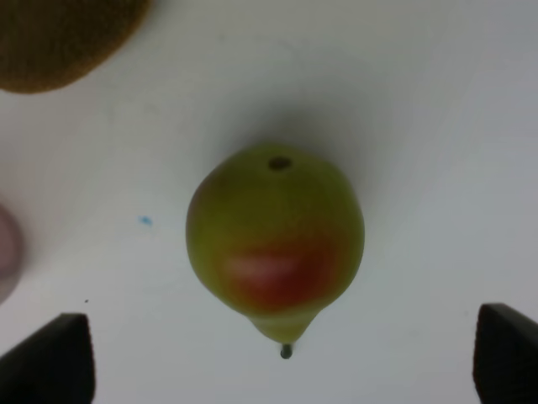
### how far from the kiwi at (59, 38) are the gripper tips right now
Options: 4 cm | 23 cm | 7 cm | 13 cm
13 cm

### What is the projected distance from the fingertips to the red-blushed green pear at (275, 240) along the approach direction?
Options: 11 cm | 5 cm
5 cm

